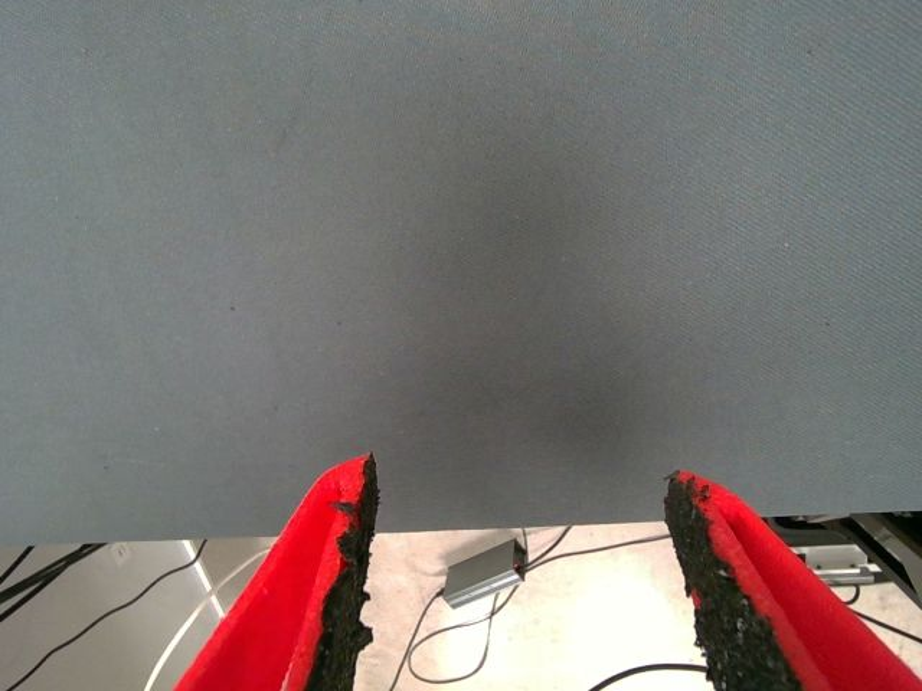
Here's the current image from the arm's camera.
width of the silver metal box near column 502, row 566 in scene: 11 cm
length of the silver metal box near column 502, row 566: 24 cm
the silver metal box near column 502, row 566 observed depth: 144 cm
